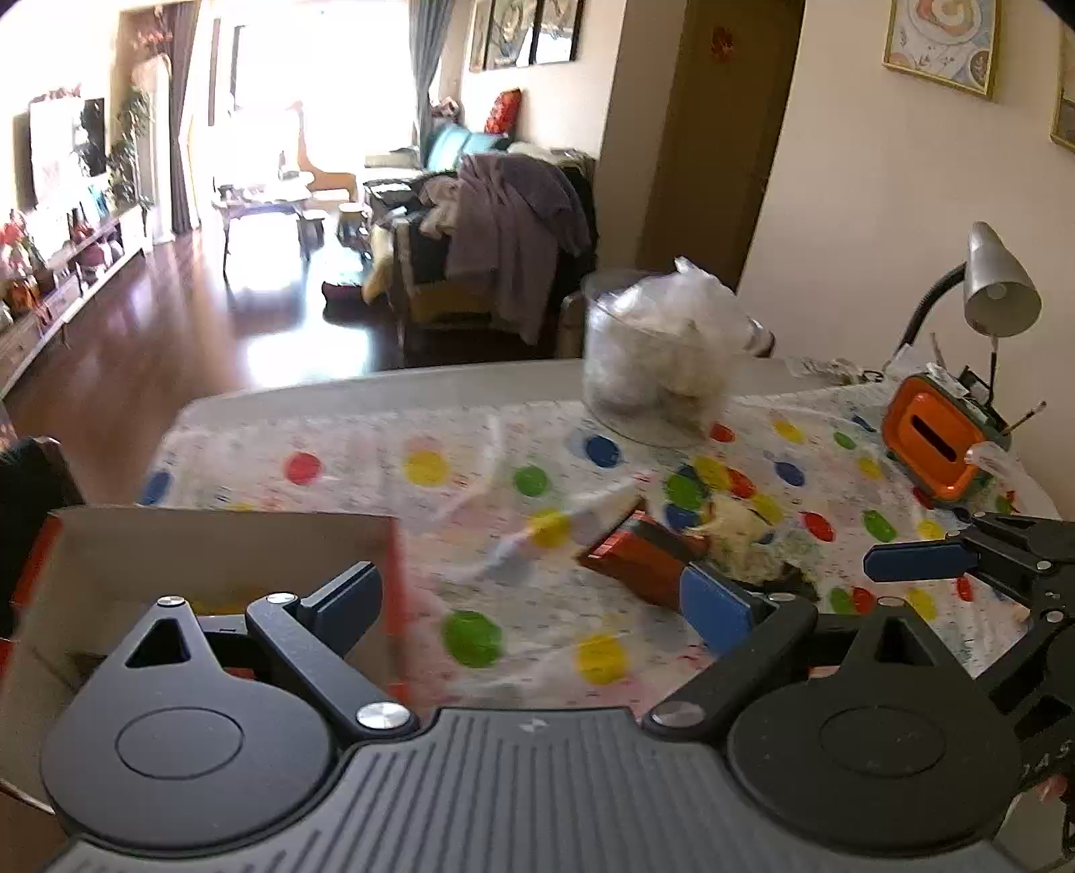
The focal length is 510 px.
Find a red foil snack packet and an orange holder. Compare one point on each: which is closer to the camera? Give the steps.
Red foil snack packet: at (642, 555), depth ≈ 39.7 cm
Orange holder: at (941, 444), depth ≈ 54.2 cm
Compare the depths: 39.7 < 54.2
Closer to the camera: red foil snack packet
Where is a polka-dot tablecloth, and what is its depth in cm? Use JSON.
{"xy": [471, 471], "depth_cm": 51.2}
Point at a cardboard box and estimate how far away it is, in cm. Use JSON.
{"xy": [202, 538], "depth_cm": 29.2}
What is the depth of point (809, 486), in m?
0.56
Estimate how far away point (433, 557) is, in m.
0.42
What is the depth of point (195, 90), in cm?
278.6
